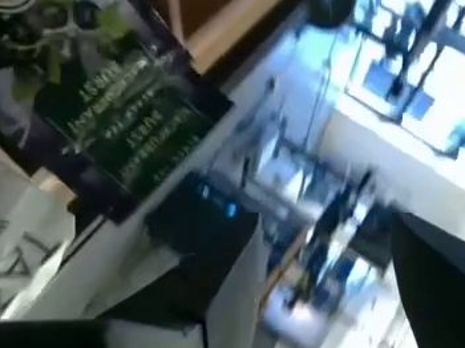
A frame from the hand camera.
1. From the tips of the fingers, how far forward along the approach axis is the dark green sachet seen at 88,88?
About 3.9 cm
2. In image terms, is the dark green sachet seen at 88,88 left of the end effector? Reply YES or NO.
YES
